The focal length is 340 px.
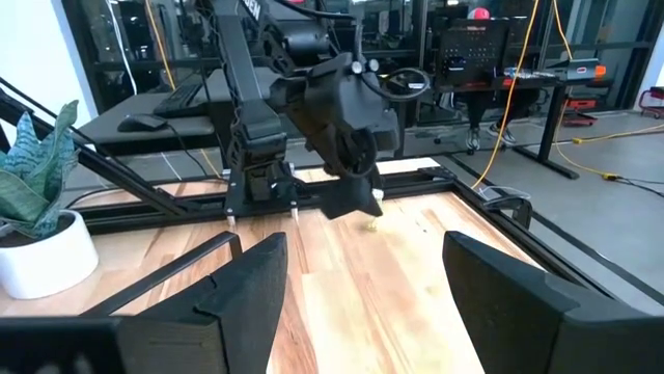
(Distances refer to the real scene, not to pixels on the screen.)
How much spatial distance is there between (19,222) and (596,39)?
474.5 centimetres

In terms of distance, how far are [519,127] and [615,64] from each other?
4.521ft

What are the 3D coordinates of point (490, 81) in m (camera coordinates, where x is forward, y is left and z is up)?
(2.154, -0.977, 0.675)

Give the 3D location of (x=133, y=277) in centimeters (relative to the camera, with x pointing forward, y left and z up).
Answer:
(44.3, 27.2, -12.1)

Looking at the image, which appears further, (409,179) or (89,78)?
(89,78)

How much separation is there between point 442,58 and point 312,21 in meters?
1.868

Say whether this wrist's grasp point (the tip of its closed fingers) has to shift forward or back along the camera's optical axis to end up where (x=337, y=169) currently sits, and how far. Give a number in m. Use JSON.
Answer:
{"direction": "forward", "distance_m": 0.315}

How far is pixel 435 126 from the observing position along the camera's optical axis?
139.66 inches

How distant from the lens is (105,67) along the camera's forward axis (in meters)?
2.994

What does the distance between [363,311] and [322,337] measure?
0.057 meters

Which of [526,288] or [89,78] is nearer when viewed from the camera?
[526,288]

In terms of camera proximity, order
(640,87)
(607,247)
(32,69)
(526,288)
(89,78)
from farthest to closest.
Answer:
(640,87), (89,78), (32,69), (607,247), (526,288)

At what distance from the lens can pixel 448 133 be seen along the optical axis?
3425 millimetres

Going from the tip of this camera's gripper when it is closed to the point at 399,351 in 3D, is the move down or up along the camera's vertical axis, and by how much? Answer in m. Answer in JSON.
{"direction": "down", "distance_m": 0.146}

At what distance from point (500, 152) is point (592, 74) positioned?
1051mm

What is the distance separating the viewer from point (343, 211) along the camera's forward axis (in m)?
0.432

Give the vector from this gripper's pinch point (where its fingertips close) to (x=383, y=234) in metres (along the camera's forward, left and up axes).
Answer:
(0.413, -0.059, -0.055)

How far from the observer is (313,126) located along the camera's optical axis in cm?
41.2

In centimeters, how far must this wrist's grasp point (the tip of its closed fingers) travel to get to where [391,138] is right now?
30.5

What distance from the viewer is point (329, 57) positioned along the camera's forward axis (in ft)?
1.289

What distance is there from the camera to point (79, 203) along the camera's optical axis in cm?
62.2

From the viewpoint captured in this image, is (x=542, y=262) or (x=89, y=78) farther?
(x=89, y=78)

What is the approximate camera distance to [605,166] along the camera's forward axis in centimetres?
279.8

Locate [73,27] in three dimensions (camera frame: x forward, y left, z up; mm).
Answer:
(2748, 2191, 1311)

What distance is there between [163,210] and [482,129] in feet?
10.310

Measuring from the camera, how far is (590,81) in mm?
2272

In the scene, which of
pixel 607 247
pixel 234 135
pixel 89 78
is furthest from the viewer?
pixel 89 78
